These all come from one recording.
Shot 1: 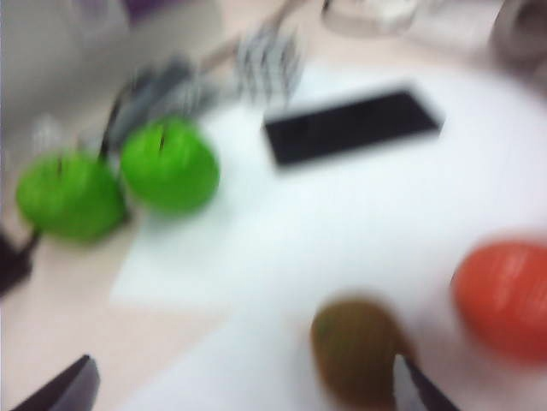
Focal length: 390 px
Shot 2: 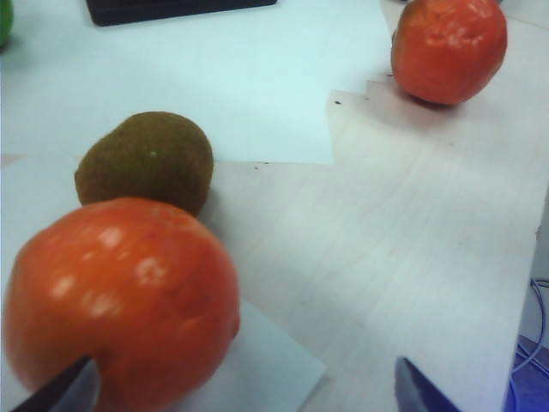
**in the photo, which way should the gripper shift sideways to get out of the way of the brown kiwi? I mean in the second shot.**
right

